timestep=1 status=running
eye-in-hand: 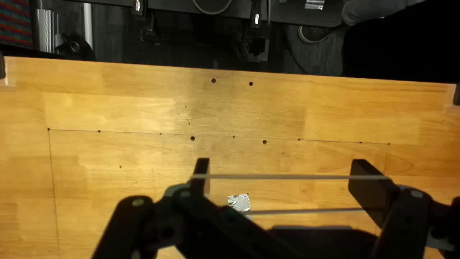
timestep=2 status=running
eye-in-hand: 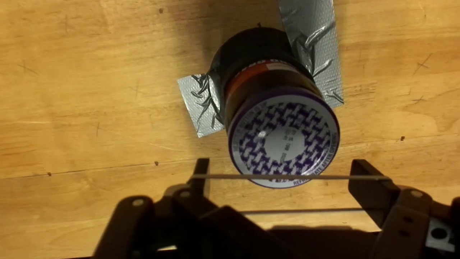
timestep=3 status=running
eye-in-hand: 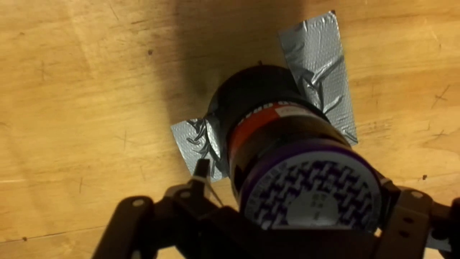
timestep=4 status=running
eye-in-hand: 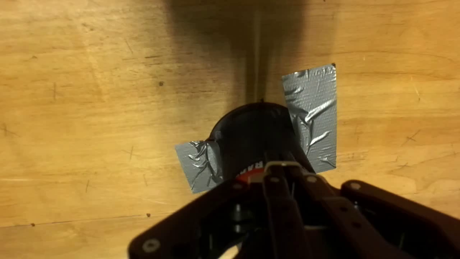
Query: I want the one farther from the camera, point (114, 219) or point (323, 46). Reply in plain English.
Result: I'd go with point (114, 219).
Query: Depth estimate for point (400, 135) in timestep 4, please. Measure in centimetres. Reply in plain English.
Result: The camera is 27.9 cm from point (400, 135) in timestep 4.
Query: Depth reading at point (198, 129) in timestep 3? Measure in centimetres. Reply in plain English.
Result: About 24.1 cm.
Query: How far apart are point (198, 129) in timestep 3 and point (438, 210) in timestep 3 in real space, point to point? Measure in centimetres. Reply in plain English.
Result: Close to 17.8 cm.
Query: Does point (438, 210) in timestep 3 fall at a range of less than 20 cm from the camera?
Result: yep
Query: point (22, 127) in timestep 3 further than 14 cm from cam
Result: yep
